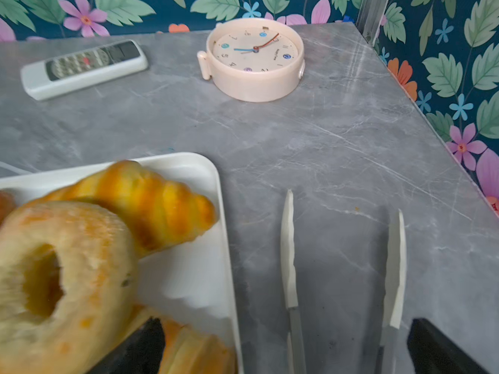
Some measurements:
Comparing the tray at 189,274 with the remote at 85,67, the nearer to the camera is the tray.
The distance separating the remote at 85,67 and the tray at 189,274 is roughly 0.283 m.
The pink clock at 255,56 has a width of 0.131 m.
